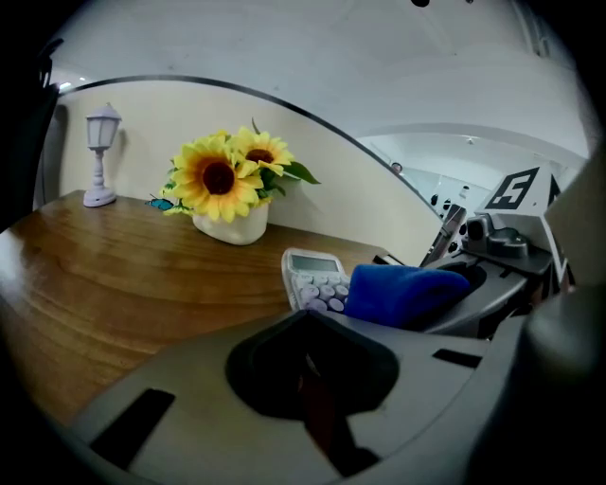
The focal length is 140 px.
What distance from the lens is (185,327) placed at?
0.08m

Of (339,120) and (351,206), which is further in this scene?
(339,120)

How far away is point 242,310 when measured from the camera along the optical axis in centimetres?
12.3

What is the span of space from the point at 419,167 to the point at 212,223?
4.41 metres

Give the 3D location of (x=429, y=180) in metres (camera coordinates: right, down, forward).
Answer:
(3.009, -1.472, 2.663)

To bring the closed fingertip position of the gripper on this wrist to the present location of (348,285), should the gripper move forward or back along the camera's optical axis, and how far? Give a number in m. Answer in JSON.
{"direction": "forward", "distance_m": 0.054}

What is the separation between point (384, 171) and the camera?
386 mm

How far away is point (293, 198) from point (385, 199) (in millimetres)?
321

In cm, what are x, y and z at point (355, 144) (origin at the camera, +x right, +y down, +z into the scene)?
(13.2, -25.3, 32.0)

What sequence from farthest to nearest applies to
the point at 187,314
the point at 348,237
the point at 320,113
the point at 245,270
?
the point at 320,113 → the point at 348,237 → the point at 245,270 → the point at 187,314

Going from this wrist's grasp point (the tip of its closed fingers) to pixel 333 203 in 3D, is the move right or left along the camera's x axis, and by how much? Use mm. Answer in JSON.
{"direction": "right", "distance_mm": 70}

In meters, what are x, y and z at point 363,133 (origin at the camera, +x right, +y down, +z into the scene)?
(1.096, -2.045, 2.217)

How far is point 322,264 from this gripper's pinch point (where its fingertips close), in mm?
95

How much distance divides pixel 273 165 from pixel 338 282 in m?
0.16

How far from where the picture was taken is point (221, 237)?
0.20m

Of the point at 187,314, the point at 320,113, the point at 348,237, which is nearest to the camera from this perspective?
the point at 187,314

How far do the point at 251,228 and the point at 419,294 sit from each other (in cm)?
21.9

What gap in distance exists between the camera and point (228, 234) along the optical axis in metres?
0.20

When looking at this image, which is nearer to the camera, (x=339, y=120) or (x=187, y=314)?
(x=187, y=314)

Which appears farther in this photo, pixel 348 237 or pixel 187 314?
pixel 348 237

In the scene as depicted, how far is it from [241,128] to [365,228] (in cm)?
43.8

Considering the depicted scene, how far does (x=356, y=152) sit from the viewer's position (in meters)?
0.33

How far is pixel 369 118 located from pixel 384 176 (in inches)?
106.18

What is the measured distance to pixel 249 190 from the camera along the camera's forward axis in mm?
143

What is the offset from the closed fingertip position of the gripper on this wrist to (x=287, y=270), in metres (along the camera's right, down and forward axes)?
(-0.029, -0.018, 0.061)

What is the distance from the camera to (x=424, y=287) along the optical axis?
0.07 m

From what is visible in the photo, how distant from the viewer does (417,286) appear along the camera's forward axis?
7.5cm
